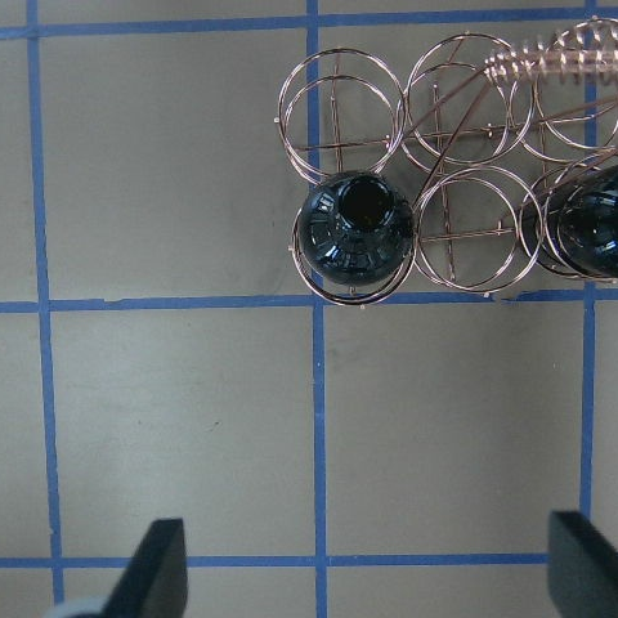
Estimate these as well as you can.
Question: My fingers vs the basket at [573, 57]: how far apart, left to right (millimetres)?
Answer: I'd say 71 mm to the right.

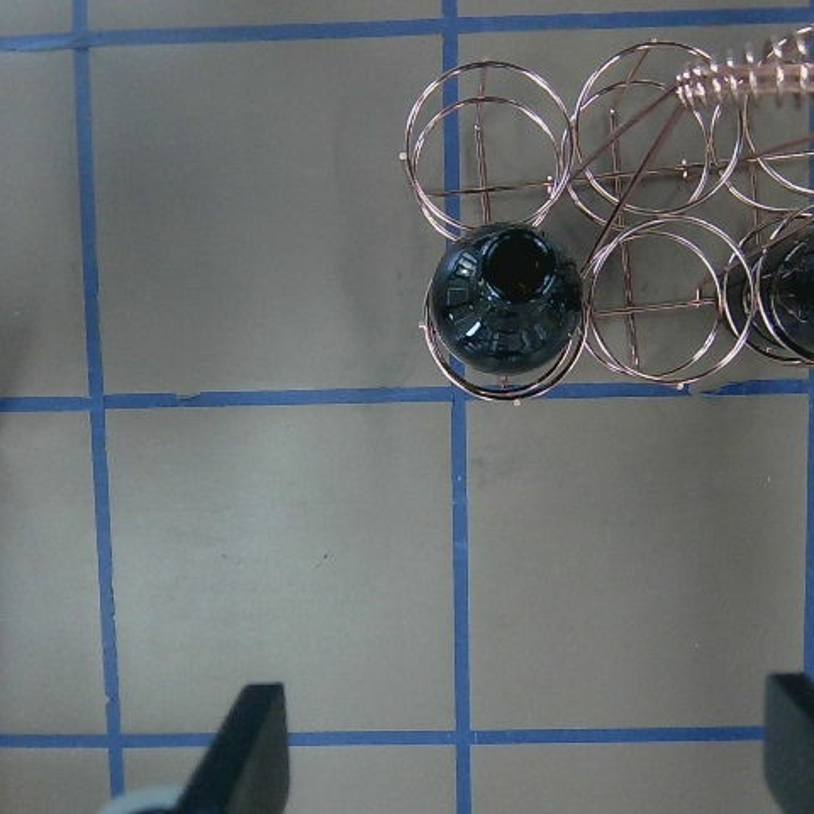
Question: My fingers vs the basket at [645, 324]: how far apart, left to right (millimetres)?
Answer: I'd say 109 mm to the right.

